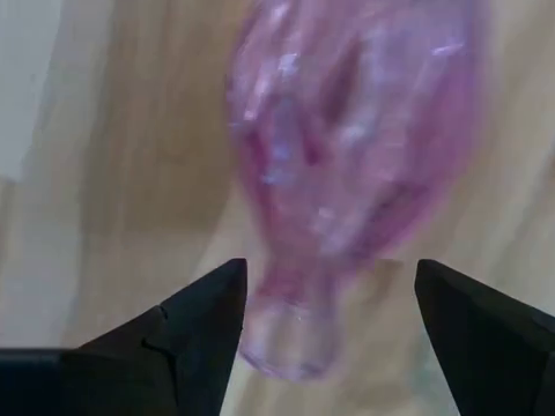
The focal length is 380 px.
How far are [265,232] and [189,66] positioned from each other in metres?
0.06

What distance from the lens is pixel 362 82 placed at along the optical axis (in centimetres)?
12.1

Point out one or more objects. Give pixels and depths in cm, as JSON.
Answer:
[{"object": "pale pink vase", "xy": [348, 150], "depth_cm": 12.7}]

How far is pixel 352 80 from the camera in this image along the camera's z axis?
0.395 feet

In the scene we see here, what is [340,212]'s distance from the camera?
133mm

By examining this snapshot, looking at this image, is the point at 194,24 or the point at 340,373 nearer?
the point at 194,24

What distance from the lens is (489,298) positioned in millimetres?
76

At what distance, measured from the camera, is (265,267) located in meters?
0.14

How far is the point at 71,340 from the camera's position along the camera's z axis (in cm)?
13.0

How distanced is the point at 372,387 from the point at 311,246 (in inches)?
3.20

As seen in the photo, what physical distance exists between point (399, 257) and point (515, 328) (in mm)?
85

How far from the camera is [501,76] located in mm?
133

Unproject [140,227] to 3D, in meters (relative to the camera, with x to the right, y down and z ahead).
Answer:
(-0.044, 0.006, 0.123)

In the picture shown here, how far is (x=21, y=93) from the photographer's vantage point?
4.15 inches

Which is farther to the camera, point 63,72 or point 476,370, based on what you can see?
point 63,72

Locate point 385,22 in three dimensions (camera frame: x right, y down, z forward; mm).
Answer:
(35, -59, 117)

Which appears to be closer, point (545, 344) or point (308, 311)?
point (545, 344)
